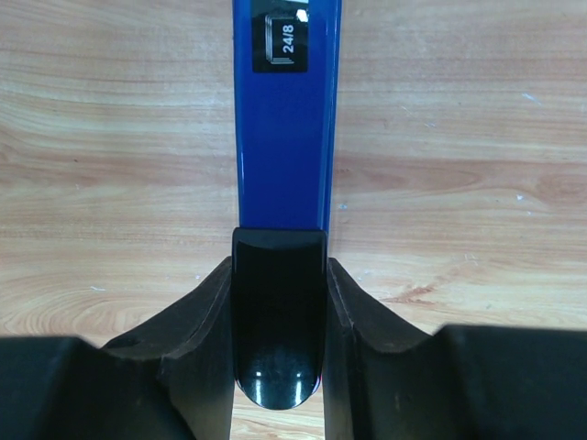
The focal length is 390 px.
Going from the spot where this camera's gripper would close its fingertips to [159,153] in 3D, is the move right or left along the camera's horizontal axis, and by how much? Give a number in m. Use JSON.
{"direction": "left", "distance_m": 0.040}

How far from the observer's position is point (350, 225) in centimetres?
16.6

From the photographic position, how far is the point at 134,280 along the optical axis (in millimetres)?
187

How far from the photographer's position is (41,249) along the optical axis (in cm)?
17.8

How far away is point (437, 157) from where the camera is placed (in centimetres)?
14.9

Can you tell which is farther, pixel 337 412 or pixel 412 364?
pixel 337 412

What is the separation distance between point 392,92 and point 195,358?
10.9cm

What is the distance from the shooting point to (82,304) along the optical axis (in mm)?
196

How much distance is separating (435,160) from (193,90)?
0.09m

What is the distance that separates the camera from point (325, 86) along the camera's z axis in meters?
0.10

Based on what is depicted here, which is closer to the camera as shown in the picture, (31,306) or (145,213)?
(145,213)

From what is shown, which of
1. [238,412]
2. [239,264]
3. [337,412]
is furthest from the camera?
[238,412]

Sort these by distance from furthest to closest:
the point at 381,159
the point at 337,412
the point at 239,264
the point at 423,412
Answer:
the point at 381,159 → the point at 239,264 → the point at 337,412 → the point at 423,412

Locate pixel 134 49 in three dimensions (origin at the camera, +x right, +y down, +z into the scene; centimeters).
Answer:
(-5.4, -5.8, 12.9)

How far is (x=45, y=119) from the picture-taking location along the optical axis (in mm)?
144

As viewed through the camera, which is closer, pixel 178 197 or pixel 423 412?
pixel 423 412

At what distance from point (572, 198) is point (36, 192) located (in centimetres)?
21.8

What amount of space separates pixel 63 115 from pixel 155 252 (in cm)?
6.8

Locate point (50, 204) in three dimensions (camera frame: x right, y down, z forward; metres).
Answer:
(-0.104, -0.007, 0.164)

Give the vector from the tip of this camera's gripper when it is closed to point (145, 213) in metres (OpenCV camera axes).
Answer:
(-0.051, -0.020, 0.016)

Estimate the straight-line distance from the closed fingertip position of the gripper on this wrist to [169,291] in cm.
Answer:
6.6

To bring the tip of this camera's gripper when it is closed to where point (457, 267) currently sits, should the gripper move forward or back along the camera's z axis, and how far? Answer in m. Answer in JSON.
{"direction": "forward", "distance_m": 0.028}

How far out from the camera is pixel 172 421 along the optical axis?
60 millimetres

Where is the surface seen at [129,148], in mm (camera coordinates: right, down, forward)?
(-63, -28, 149)

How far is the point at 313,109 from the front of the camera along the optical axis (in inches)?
4.01

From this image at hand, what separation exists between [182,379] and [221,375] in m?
0.04

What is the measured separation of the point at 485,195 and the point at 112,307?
0.594 ft
